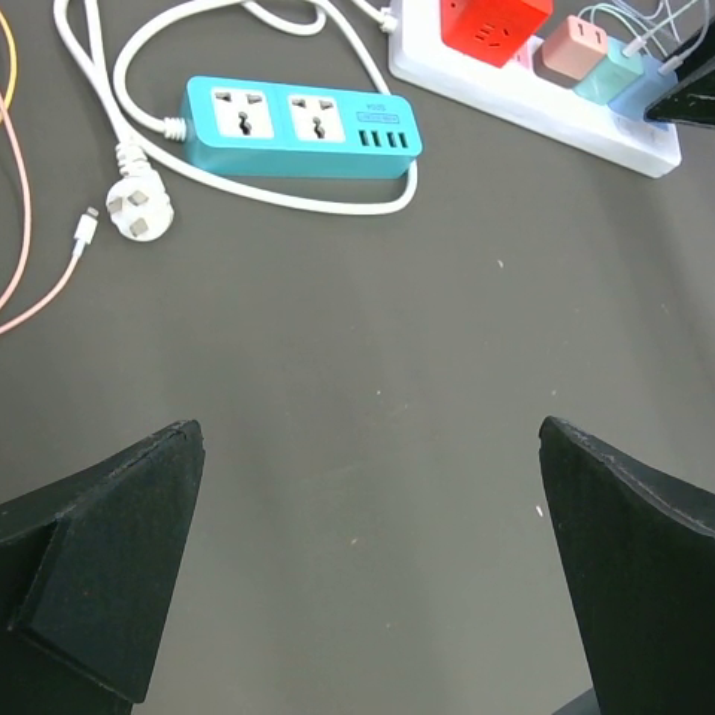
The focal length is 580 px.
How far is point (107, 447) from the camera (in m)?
0.298
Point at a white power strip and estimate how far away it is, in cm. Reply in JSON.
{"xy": [508, 93], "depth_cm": 47.1}
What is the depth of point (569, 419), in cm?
43.8
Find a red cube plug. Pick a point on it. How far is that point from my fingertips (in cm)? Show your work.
Where the fingertips would meet: at (369, 433), depth ≈ 14.9 cm
Red cube plug: at (487, 30), depth ≈ 43.4 cm
Forward = object depth − fingertip depth = 43.4 − 14.9 = 28.5 cm
Right of the fingertips ≈ 9.1 cm
Down from the fingertips ≈ -26.6 cm
Straight-line distance = √(forward² + right² + down²) = √(28.5² + 9.1² + (-26.6)²) = 40.0 cm
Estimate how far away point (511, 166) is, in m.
0.488
